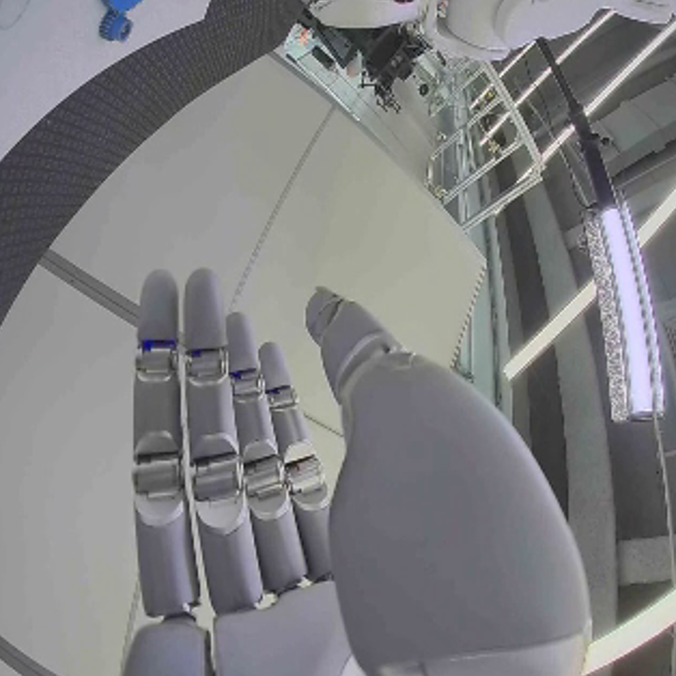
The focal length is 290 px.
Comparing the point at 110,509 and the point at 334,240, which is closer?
the point at 110,509

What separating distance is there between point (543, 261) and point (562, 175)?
105.1 centimetres

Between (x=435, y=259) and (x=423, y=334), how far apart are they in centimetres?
30.8

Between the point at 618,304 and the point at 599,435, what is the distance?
6.070ft

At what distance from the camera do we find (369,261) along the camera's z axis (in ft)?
4.097

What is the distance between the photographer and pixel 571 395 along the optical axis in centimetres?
185.9

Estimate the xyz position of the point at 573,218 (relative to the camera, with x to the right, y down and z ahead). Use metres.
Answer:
(2.375, -1.115, 2.358)

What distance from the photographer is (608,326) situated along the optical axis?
41.7 centimetres

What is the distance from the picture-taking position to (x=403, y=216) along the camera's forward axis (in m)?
1.299

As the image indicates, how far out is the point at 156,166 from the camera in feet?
3.068

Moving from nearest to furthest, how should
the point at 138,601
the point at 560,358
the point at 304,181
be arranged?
the point at 138,601 < the point at 304,181 < the point at 560,358

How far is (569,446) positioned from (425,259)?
1.653 meters

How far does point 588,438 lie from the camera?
5.213ft

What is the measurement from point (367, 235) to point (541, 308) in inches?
81.19

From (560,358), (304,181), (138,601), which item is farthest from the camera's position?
(560,358)

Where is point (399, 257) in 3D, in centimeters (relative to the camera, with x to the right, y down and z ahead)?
(27.2, -29.7, 129.7)

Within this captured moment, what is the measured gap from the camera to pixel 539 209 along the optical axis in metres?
2.725

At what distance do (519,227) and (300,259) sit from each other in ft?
9.406

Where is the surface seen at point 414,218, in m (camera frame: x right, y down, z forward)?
(0.348, -0.458, 1.317)

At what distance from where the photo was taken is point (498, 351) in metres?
2.430

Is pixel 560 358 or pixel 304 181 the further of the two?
pixel 560 358

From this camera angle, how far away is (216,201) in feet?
3.369

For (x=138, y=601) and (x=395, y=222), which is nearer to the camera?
(x=138, y=601)
